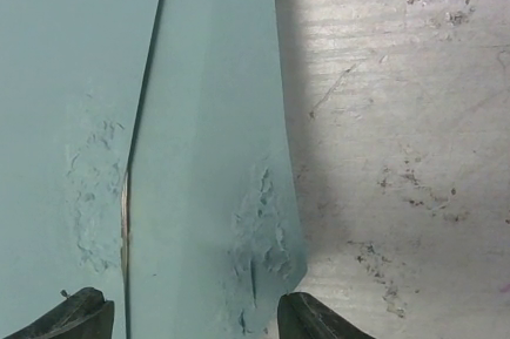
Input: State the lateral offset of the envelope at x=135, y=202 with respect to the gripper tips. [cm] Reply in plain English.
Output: The sideways correction needed to align the end effector with the envelope at x=135, y=202 is 2.4 cm left.
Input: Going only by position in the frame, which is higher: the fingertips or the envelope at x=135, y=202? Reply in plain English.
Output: In the frame, the envelope at x=135, y=202 appears higher than the fingertips.
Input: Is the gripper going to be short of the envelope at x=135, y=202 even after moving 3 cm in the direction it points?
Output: Yes.
